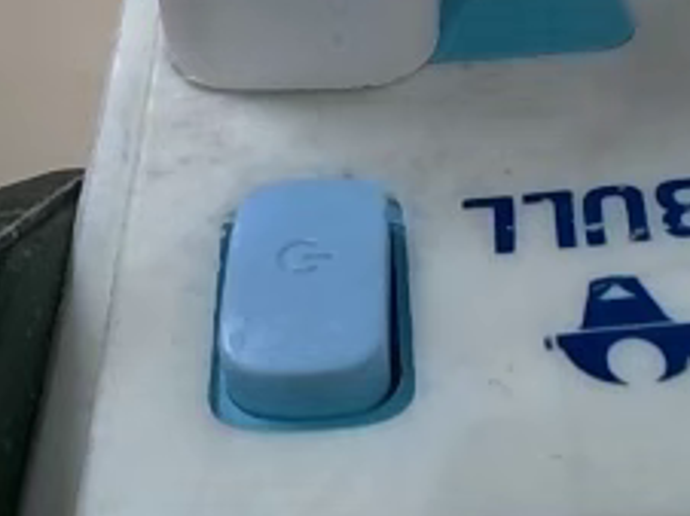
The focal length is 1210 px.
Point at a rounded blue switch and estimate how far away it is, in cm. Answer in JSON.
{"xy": [306, 297], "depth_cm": 7.5}
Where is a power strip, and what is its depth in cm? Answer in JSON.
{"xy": [612, 251], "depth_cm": 8.0}
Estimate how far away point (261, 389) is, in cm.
7.1
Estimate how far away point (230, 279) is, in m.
0.076
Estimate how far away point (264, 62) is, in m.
0.093
